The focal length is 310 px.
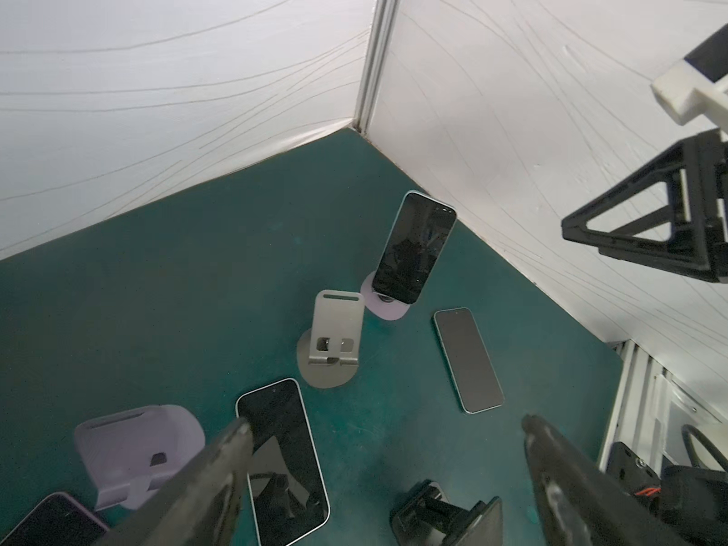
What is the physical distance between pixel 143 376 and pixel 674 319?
794mm

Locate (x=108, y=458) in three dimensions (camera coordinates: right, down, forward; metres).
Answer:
(-0.204, 0.139, 0.267)

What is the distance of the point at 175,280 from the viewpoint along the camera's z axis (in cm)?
43.6

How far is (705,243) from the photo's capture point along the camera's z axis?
17.1cm

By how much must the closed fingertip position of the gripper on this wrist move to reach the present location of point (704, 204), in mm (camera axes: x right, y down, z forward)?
(201, -86, 74)

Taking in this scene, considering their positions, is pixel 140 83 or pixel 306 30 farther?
pixel 306 30

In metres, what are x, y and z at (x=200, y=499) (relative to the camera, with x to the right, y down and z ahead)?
(-0.037, 0.048, 0.074)

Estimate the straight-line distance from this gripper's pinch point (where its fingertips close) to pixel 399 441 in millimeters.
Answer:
331

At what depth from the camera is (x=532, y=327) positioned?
1.721 feet

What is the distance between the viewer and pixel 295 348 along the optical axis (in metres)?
0.422

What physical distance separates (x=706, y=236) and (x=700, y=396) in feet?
1.906

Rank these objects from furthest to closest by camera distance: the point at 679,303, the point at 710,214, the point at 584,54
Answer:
the point at 679,303 > the point at 584,54 > the point at 710,214

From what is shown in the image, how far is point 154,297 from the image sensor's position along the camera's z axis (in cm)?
41.9

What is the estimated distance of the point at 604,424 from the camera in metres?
0.457

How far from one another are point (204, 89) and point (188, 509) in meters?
0.518

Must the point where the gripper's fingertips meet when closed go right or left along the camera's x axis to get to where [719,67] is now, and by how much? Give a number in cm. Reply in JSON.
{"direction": "right", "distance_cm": 21.3}

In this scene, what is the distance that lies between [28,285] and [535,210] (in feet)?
2.502

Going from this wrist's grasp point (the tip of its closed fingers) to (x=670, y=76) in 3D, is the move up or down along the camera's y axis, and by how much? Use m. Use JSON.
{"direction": "up", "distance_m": 0.172}

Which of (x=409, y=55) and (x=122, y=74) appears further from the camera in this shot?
(x=409, y=55)

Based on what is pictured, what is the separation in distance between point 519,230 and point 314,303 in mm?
442

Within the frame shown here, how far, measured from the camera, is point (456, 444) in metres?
0.399

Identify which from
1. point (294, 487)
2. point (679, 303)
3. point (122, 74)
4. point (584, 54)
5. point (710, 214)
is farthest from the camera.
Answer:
point (679, 303)

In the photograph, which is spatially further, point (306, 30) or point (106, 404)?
point (306, 30)

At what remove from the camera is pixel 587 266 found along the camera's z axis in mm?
548

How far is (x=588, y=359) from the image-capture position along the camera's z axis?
1.683 feet

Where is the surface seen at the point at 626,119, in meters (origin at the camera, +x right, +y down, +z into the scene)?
(0.386, -0.211, 0.414)

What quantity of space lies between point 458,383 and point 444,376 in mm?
22
